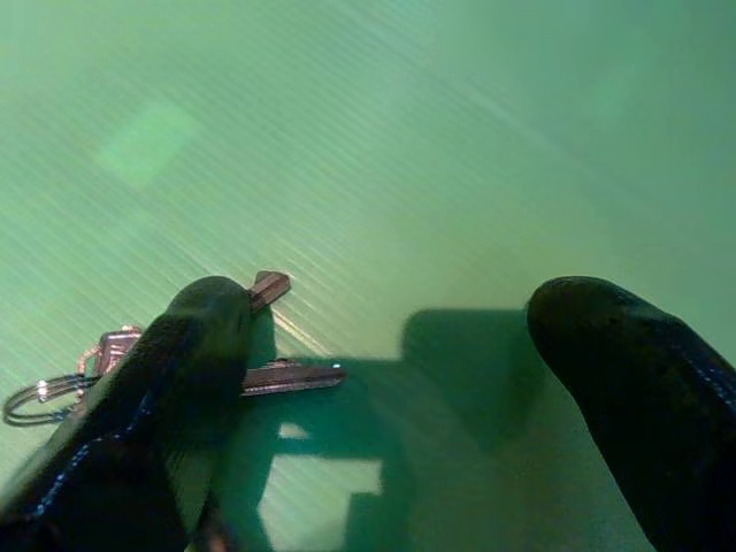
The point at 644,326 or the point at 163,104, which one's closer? The point at 644,326
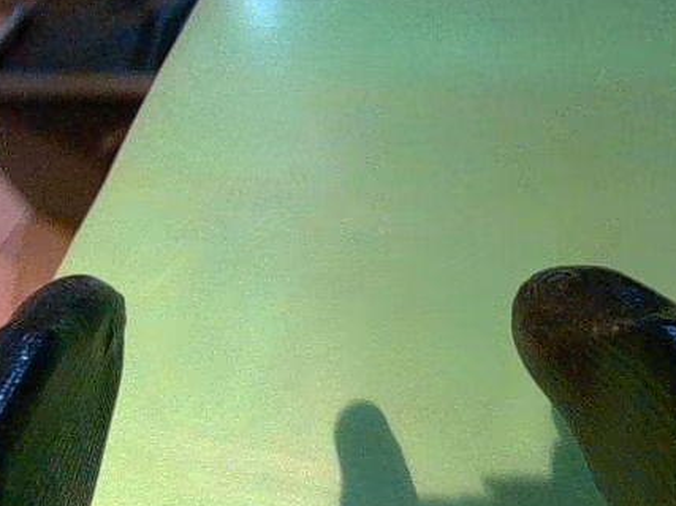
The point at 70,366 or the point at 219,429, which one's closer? The point at 70,366
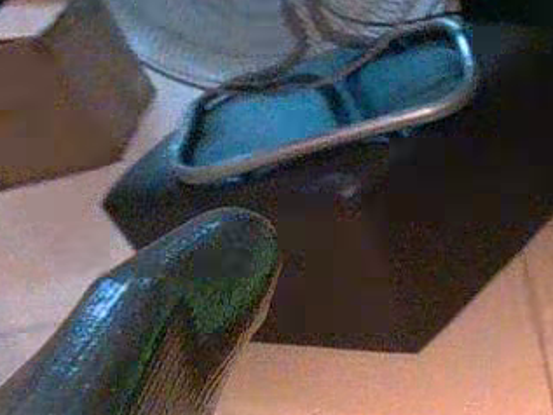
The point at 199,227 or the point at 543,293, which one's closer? The point at 199,227
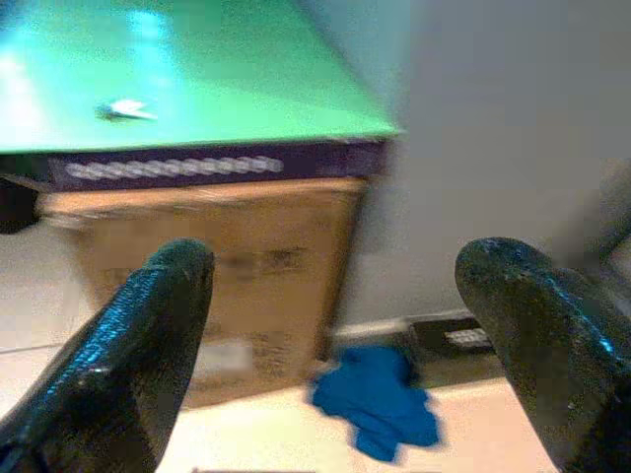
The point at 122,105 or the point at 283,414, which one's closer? The point at 122,105
